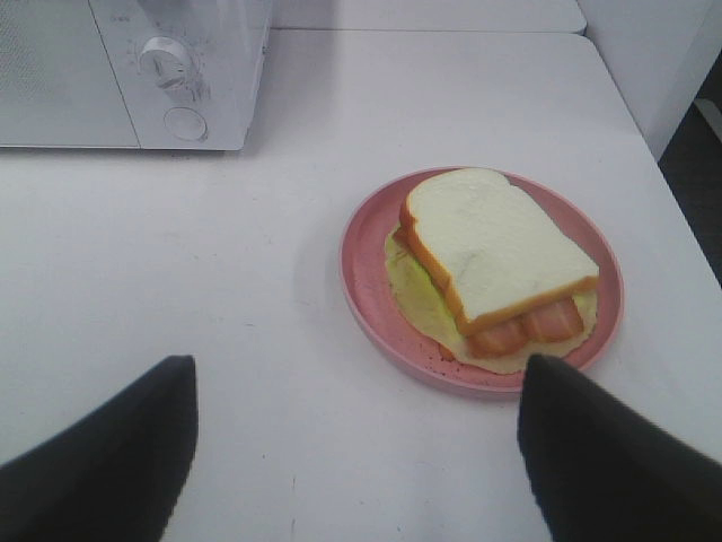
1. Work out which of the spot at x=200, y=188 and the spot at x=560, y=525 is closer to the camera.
spot at x=560, y=525
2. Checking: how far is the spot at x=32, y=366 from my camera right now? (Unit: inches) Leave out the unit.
15.3
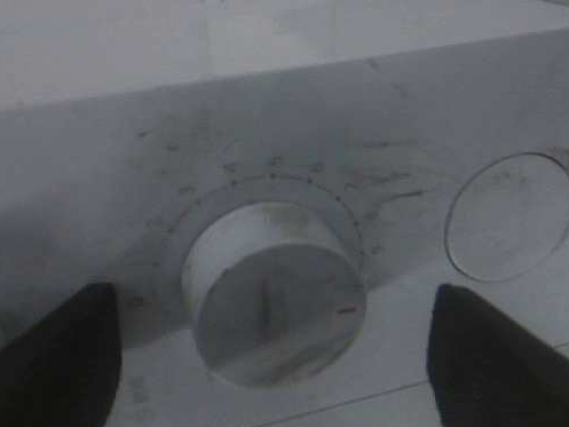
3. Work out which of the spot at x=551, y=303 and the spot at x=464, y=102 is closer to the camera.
spot at x=464, y=102
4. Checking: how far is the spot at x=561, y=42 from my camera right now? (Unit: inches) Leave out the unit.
4.9
